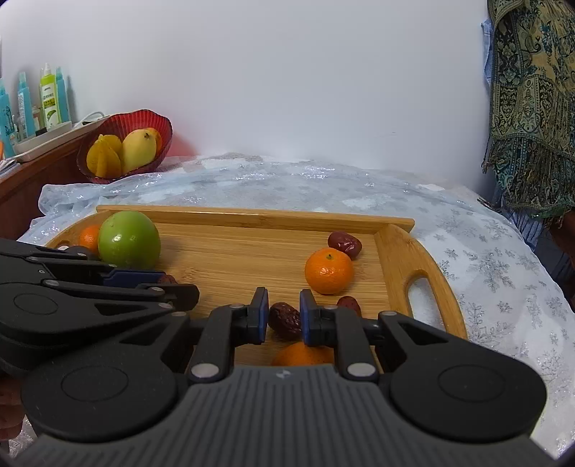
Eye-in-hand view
distance camera the pale blue cloth at (323, 183)
I need it in cm. Just the number.
41.0

distance camera the orange at (304, 354)
I need it in cm. Just the number.
11.9

distance camera point (256, 27)
I need it in cm. Just the number.
43.9

distance camera point (102, 83)
I need it in cm. Just the number.
52.9

distance camera point (173, 223)
I need it in cm. Just the number.
28.3

distance camera point (225, 348)
I need it in cm. Just the number.
6.7

distance from point (102, 83) to the pale blue cloth at (323, 183)? I need it in cm. Just the number.
66.4

What's the depth to point (366, 171)? I need it in cm. Just the number.
46.8

